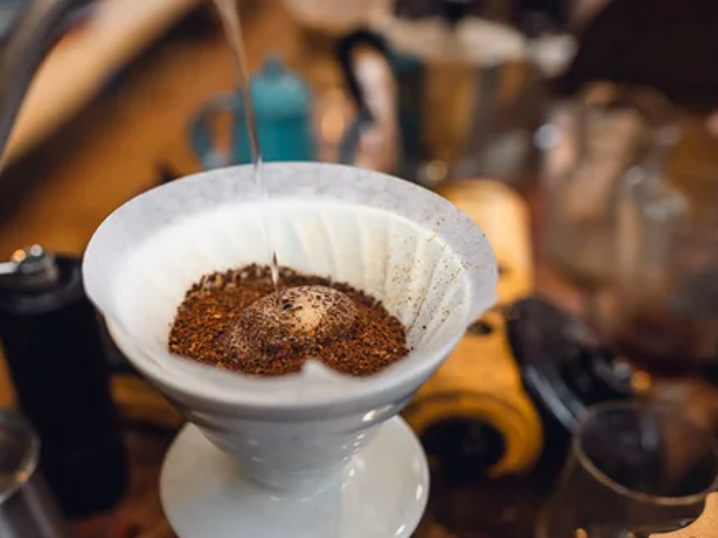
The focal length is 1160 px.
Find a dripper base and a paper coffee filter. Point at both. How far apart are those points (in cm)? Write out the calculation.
Dripper base: at (289, 517), depth ≈ 37.4 cm
Paper coffee filter: at (306, 240), depth ≈ 37.7 cm
Gap in the image plane ≈ 9.0 cm
Depth gap = 37.7 − 37.4 = 0.3 cm
Straight-line distance = √(gap in the image plane² + depth gap²) = √(9.0² + 0.3²) = 9.0 cm
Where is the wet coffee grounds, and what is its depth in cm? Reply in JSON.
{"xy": [289, 327], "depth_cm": 34.3}
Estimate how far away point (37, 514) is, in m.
0.448
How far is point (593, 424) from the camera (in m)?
0.475
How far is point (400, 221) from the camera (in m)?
0.364
